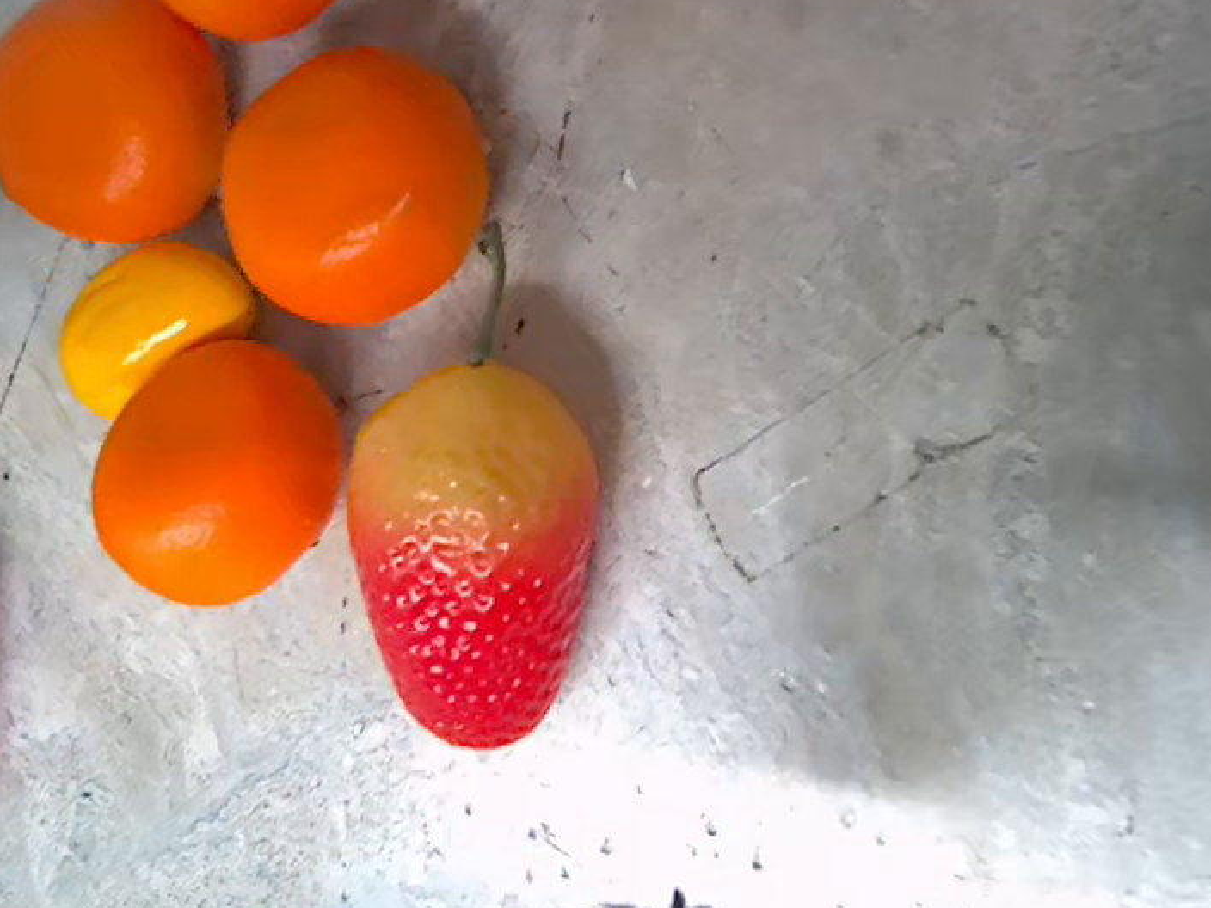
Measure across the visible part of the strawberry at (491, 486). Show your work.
Actual size ≈ 3.9 cm
Edges: (348, 486), (597, 486)
Apparent size = 597 - 348 = 249 px
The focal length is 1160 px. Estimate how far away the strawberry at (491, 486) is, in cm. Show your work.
Distance = focal length × actual size / apparent size = 1160 × 3.9 / 249 = 18.2 cm
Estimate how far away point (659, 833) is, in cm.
19.4
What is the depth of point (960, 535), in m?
0.18
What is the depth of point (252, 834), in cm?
22.3
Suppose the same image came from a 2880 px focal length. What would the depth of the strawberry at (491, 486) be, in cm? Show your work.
Distance = focal length × actual size / apparent size = 2880 × 3.9 / 249 = 45.1 cm
